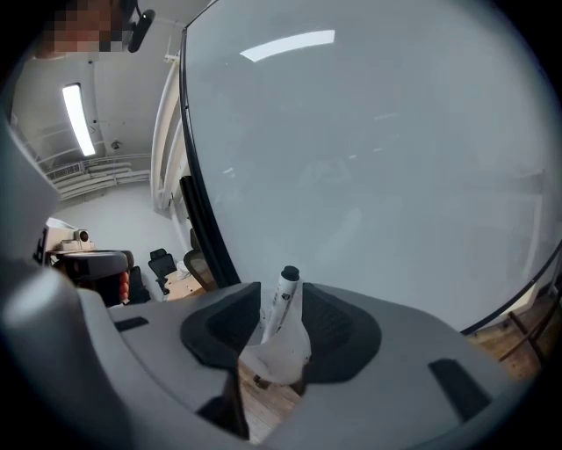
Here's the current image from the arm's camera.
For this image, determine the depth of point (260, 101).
10.5cm

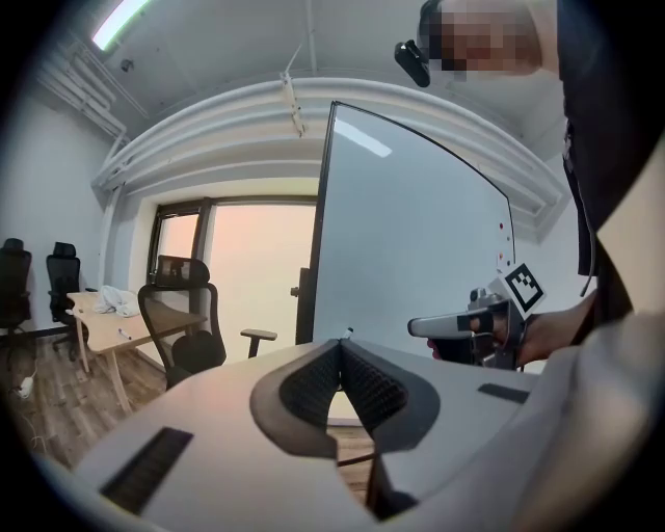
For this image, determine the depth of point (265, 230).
135.5cm

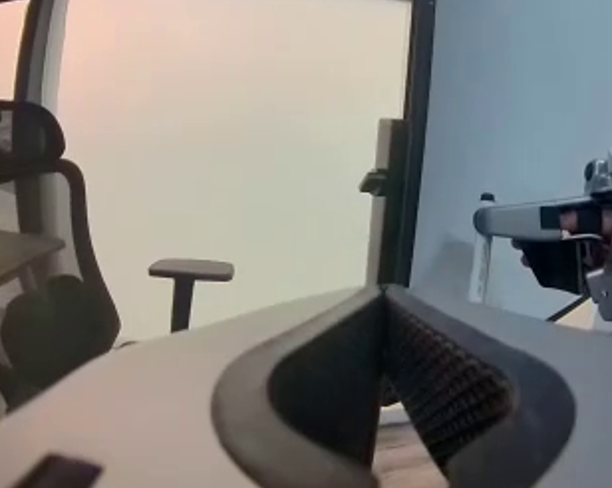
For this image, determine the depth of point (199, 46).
101.9cm

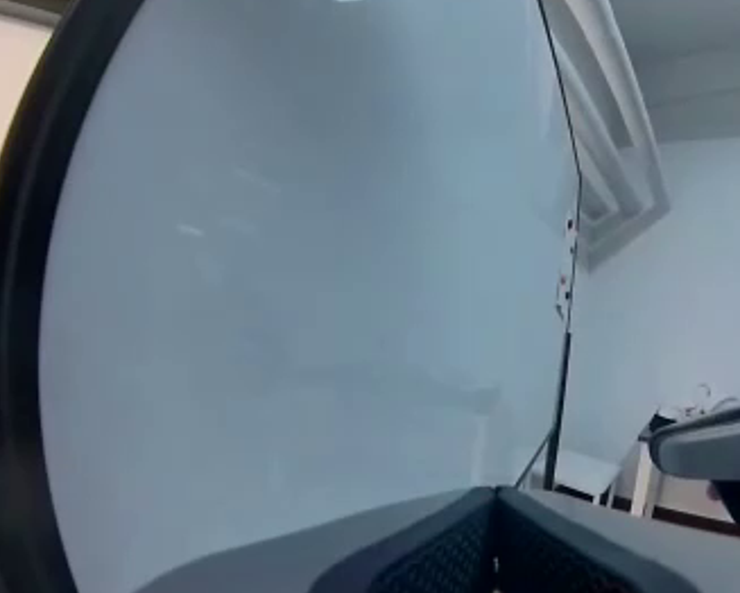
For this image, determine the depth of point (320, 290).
17.4cm

